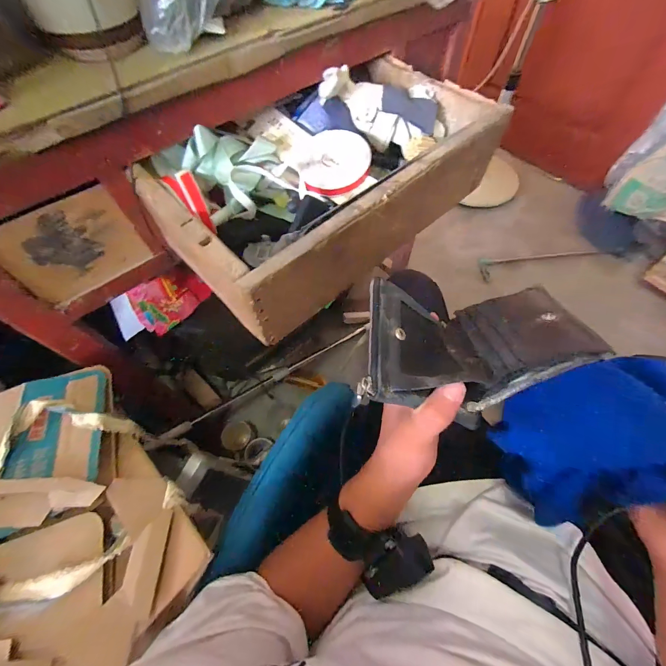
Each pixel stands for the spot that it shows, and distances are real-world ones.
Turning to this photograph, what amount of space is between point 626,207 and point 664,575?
139.9cm

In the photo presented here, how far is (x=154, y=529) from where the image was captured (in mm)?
322

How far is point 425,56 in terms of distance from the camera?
549mm

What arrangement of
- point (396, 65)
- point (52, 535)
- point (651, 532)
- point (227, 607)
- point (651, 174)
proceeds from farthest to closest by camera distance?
point (651, 174)
point (396, 65)
point (52, 535)
point (227, 607)
point (651, 532)

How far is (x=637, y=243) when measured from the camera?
47.13 inches

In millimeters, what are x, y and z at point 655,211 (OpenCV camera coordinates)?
(1120, -422, 1129)

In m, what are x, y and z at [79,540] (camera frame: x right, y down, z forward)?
(-0.302, 0.247, 0.387)

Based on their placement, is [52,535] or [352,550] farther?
[52,535]

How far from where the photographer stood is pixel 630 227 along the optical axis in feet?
3.944

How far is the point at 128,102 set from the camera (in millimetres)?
308

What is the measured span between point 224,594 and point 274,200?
44.1 cm

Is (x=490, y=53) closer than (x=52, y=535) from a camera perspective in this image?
No

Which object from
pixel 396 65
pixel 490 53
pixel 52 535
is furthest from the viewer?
pixel 490 53

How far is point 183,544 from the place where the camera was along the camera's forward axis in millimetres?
322

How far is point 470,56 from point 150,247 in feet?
5.739

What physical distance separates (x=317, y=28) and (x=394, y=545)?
0.550 meters

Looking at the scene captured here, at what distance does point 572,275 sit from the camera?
115.0cm

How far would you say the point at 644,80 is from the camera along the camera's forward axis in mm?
1087

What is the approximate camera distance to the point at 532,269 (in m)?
1.198

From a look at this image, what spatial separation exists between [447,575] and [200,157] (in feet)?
1.645

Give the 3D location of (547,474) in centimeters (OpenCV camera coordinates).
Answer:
(19.3, 12.8, 29.3)

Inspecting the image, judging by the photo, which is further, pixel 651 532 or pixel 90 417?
pixel 90 417

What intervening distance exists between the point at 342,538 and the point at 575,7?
1.692 m
